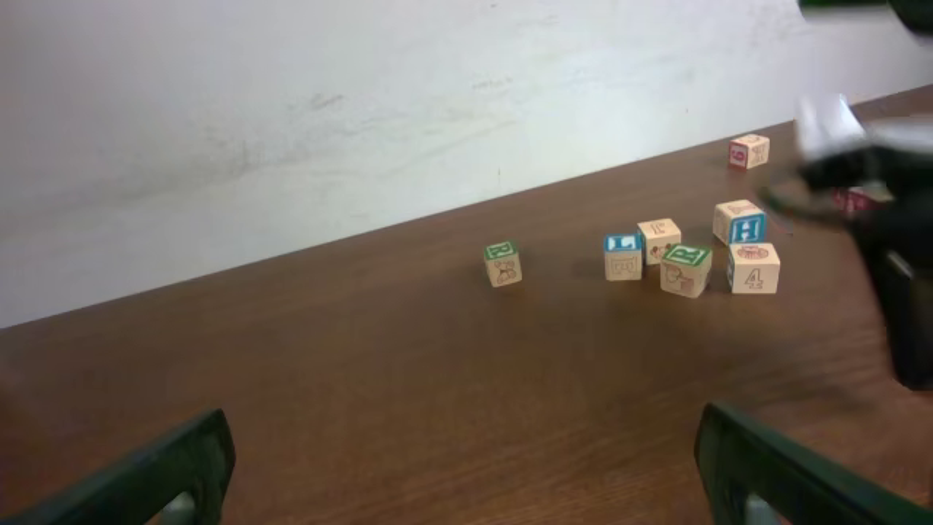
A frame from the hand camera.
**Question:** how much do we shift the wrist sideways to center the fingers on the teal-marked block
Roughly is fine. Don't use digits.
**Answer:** One hundred thirty-five millimetres to the right

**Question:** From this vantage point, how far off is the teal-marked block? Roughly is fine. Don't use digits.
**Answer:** Four hundred twelve millimetres

